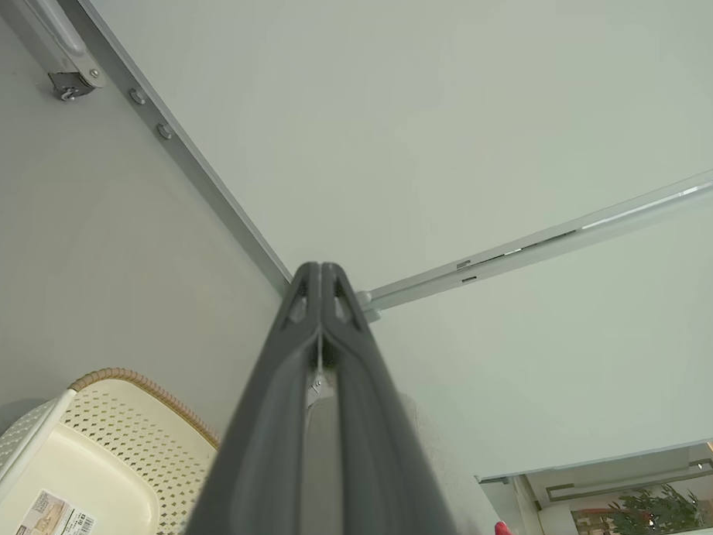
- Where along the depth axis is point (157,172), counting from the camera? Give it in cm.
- ~73.1 centimetres
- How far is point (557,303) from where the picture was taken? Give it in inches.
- ~39.6 inches
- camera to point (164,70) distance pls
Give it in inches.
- ~26.0 inches
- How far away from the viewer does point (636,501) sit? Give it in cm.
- ~437.2 centimetres
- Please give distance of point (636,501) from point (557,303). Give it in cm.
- ~485.8 centimetres
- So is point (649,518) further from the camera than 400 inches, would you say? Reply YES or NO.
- NO
